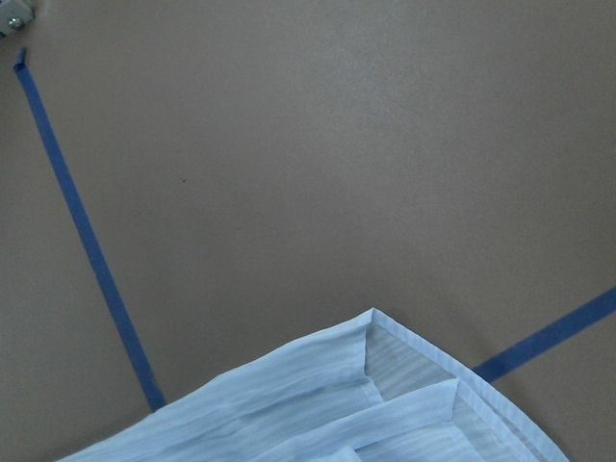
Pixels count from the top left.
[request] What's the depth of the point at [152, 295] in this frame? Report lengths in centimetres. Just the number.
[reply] 27.5
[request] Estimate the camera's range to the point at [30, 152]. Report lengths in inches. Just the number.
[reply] 12.6
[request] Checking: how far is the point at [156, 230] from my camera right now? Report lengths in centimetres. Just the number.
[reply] 28.5
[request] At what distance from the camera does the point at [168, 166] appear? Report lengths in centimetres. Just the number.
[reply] 29.4
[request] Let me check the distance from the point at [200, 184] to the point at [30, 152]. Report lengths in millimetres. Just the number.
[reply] 138
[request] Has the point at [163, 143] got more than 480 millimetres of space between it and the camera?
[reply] no
